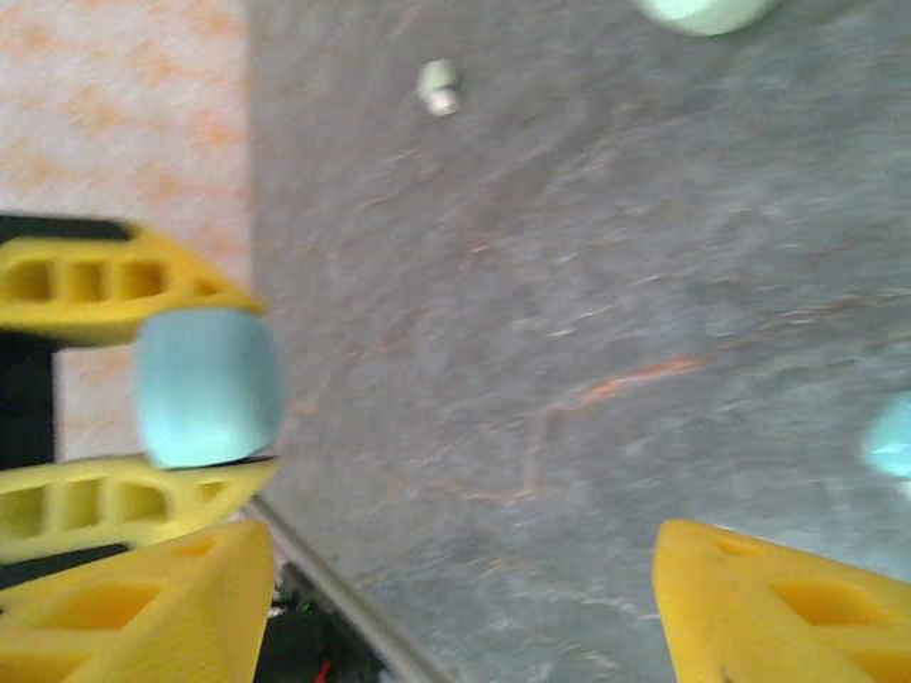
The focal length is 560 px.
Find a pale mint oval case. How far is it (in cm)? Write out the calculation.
Location: (209, 392)
Endpoints: (202, 307), (216, 465)
Size in pixels = √((216 - 202)² + (465 - 307)²) = 159 px
Real size ≈ 3.8 cm
Distance = focal length × real size / size in pixels = 560 × 3.8 / 159 = 13.4 cm
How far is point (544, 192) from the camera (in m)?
0.24
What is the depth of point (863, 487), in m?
0.15
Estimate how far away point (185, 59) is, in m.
0.69
